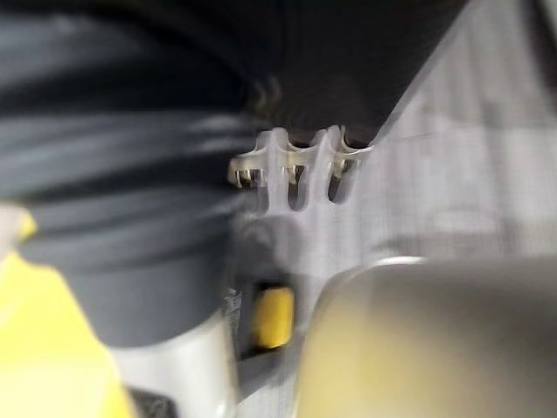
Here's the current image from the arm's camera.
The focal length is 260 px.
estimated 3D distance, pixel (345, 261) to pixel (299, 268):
10.9 cm
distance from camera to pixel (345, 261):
59.8 cm
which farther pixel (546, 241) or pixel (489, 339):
pixel (546, 241)
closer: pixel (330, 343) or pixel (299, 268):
pixel (330, 343)
